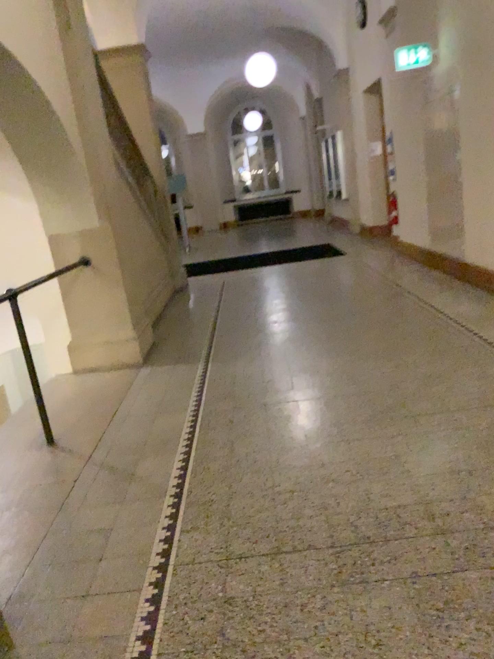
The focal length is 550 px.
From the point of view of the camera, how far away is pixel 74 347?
4.60 metres

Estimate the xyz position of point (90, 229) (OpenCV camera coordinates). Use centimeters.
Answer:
(-125, -75, 439)

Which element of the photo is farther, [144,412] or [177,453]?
[144,412]

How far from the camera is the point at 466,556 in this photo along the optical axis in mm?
1874

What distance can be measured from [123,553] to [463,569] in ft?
4.10

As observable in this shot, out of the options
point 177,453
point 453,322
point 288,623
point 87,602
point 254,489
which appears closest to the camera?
point 288,623

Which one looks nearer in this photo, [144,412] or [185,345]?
[144,412]

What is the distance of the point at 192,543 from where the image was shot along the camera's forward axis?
84.9 inches

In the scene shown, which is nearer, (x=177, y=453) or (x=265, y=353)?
(x=177, y=453)

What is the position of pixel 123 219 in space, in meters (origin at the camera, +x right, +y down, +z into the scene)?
(-1.10, -0.93, 4.91)

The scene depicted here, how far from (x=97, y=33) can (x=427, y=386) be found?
4.19 metres

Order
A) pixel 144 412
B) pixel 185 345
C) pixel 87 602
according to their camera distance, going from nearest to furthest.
pixel 87 602
pixel 144 412
pixel 185 345

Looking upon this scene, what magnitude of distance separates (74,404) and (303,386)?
1.62 meters

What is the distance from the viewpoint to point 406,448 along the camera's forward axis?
263cm

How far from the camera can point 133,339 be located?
15.1 ft

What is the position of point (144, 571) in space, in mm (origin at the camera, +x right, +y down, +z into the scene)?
(-379, 927, 2033)

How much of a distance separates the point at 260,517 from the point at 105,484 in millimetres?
867

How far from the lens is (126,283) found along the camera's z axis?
4.54 metres

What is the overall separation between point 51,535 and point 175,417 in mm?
1186

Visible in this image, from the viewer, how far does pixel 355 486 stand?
7.80 ft

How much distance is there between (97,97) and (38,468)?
120 inches

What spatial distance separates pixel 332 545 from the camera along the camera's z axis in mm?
2021

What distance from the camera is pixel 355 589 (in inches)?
70.6
